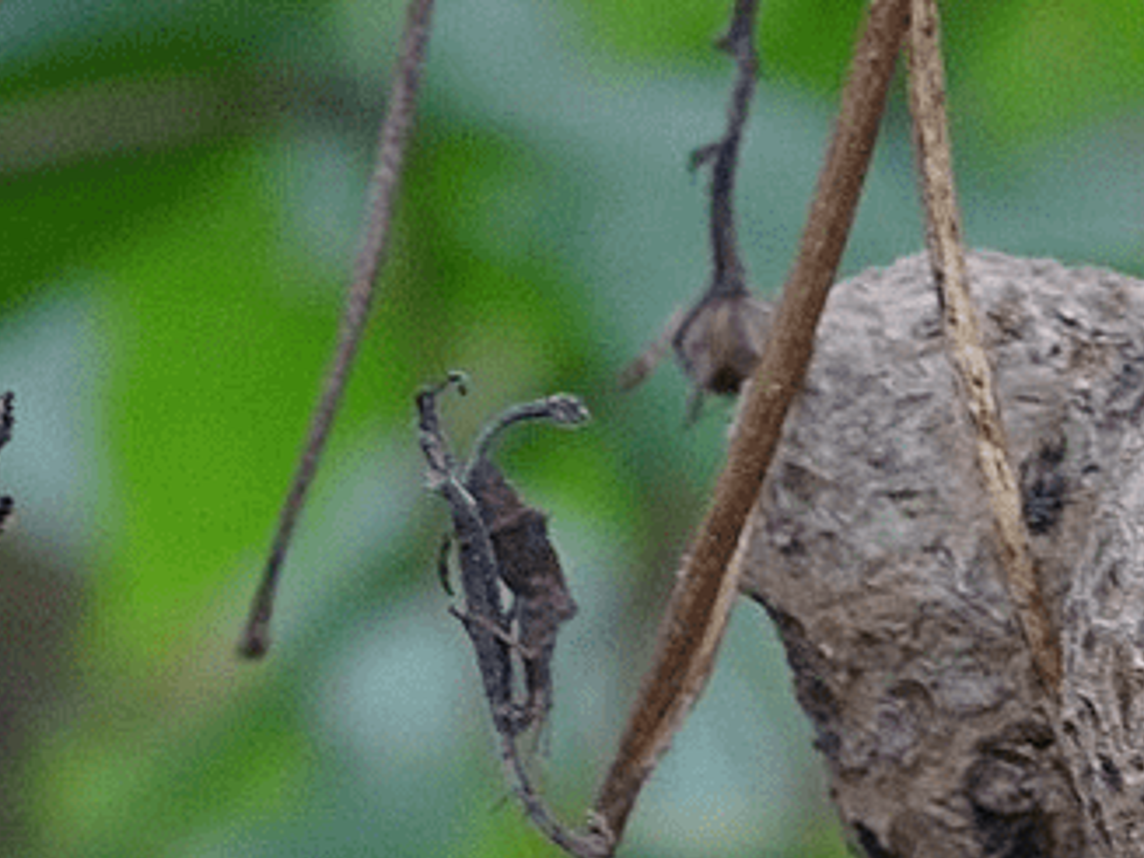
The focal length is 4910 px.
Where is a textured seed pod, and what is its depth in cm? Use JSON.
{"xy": [963, 653], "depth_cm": 25.9}
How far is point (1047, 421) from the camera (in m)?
0.258
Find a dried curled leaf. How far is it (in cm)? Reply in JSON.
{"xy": [505, 590], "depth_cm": 24.3}
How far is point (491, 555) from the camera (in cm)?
23.8
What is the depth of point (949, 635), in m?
0.259
